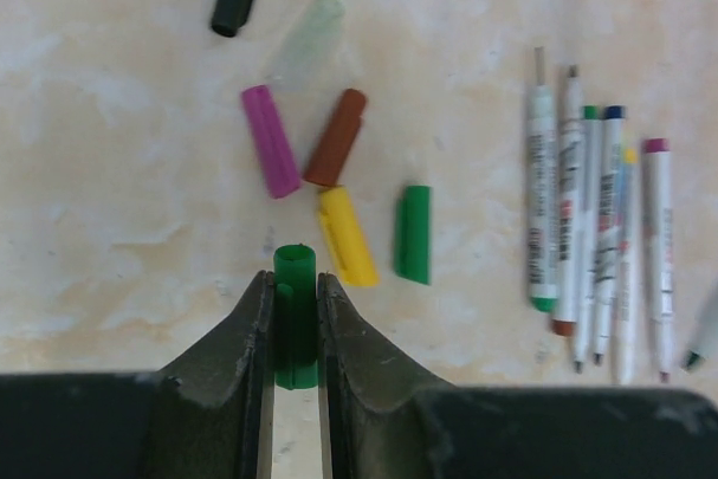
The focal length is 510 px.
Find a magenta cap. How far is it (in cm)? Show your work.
Pixel: (275, 154)
Edges: (255, 86), (287, 194)
Size in pixels = sqrt((287 - 255)**2 + (194 - 86)**2) = 113 px
Actual size ~ 4.1 cm
Depth = focal length * actual size / size in pixels = 510 * 4.1 / 113 = 18.5 cm
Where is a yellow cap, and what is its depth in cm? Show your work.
Pixel: (337, 219)
Edges: (328, 191), (361, 286)
Size in pixels = sqrt((361 - 328)**2 + (286 - 191)**2) = 101 px
Actual size ~ 4.0 cm
Depth = focal length * actual size / size in pixels = 510 * 4.0 / 101 = 20.2 cm
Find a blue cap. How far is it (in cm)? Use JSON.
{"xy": [616, 110], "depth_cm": 26.5}
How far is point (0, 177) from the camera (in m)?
0.161
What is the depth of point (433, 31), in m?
0.229
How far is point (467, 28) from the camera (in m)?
0.236
